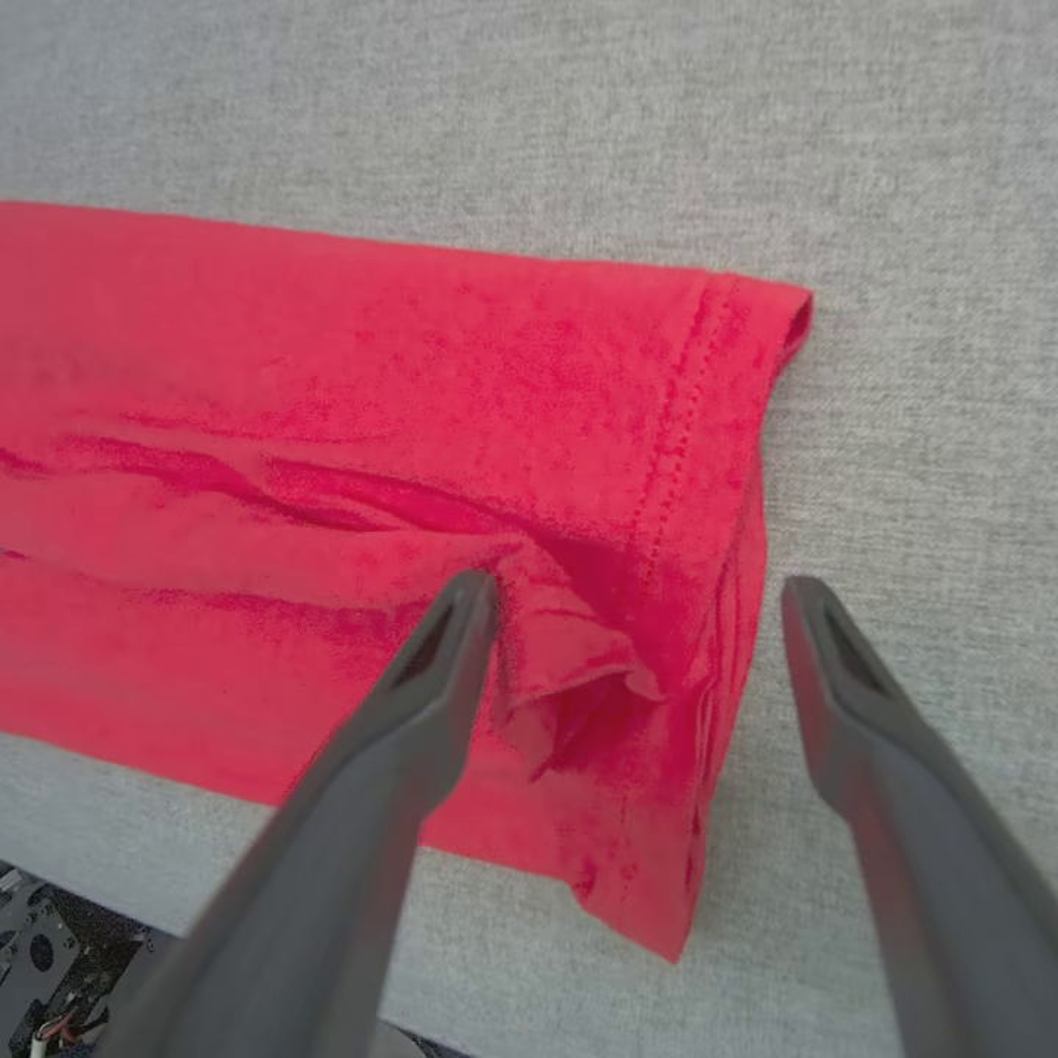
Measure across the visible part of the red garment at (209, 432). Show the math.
Actual span: about 13.9 cm
Opposite edges: (154, 772), (243, 226)
Span in pixels = sqrt((243 - 154)^2 + (772 - 226)^2) = 553 px
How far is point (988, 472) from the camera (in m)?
0.128
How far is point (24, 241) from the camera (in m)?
0.179
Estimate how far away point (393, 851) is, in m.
0.072
